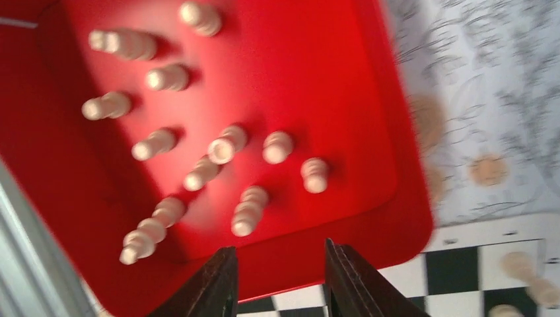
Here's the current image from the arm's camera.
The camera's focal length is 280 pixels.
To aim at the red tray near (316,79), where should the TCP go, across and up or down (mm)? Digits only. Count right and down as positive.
+16, -44
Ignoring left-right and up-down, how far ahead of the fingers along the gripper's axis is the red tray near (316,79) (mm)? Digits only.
96
